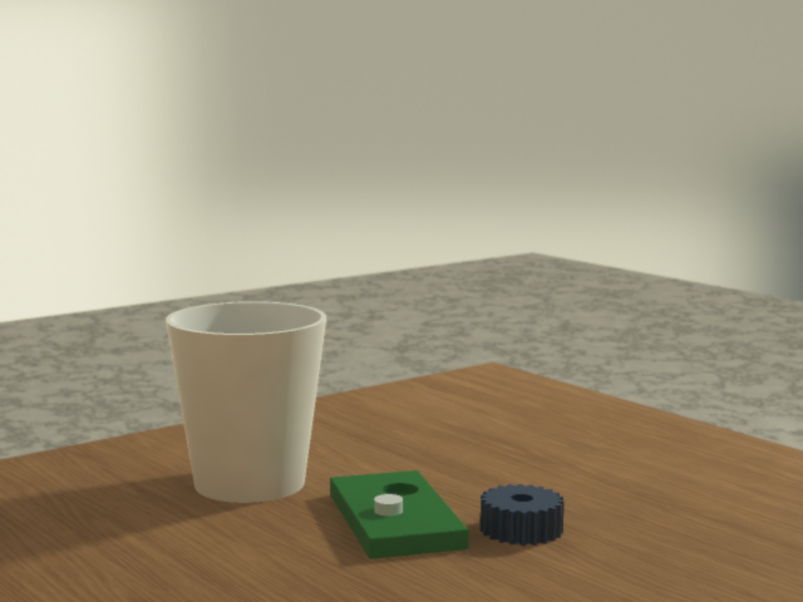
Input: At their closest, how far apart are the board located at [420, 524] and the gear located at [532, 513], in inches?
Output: 0.5
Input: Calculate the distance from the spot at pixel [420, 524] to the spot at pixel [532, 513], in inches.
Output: 2.3
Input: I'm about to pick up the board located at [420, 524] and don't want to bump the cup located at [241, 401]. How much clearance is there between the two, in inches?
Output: 0.7
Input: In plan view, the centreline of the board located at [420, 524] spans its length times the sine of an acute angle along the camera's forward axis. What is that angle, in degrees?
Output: 75
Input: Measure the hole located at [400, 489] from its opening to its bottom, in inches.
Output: 0.2
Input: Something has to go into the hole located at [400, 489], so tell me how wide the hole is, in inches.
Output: 0.8
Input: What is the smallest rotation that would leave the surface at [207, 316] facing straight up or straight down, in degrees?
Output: 82
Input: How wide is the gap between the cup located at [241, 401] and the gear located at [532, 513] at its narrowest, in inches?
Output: 4.4
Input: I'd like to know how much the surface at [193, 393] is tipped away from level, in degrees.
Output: 82
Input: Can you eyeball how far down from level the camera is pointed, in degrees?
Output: 11
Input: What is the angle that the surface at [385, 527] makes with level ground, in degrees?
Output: 0
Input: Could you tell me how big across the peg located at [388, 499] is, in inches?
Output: 0.6
